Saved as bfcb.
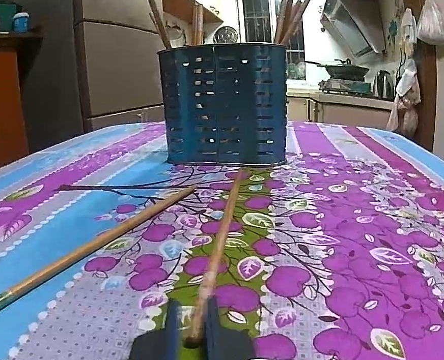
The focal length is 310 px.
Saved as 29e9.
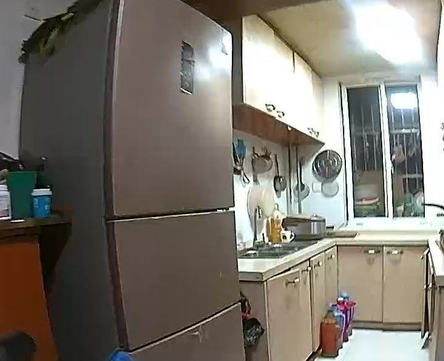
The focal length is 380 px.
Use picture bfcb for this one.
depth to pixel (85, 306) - 5.1 inches
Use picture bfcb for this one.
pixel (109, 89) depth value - 41.0 inches
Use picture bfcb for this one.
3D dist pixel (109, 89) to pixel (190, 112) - 32.1 inches
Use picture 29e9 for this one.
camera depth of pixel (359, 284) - 112.8 inches
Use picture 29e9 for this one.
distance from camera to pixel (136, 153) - 39.3 inches
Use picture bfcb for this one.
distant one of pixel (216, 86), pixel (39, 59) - Pixel (39, 59)
